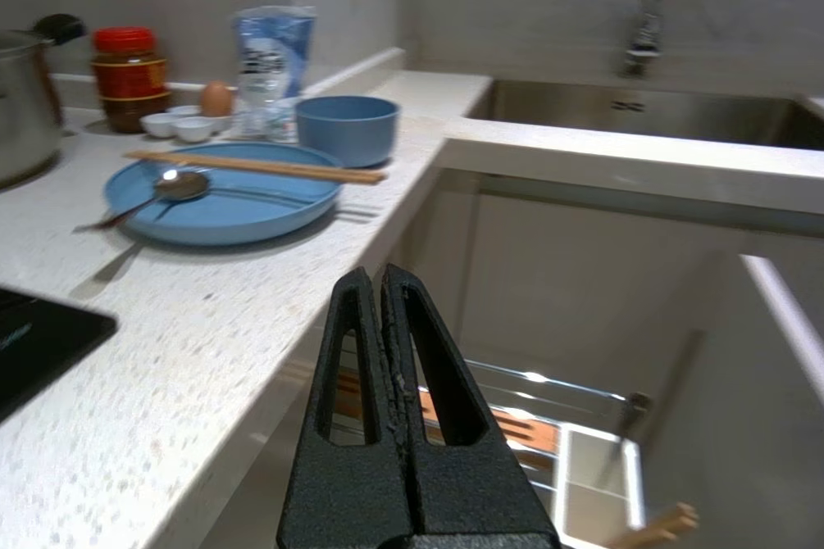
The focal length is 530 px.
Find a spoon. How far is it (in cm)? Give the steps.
Pixel: (180, 187)
Endpoints: (92, 231), (201, 174)
Span in the image = sqrt((201 - 92)^2 + (231 - 174)^2) = 123 px
Actual span: about 11.1 cm
Distance from the camera = focal length * actual span / span in the image = 530 * 11.1 / 123 = 47.8 cm
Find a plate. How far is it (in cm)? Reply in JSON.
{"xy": [242, 224], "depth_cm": 39.9}
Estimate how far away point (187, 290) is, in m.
0.37
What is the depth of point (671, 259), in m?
0.65
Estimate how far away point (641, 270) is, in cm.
67.3
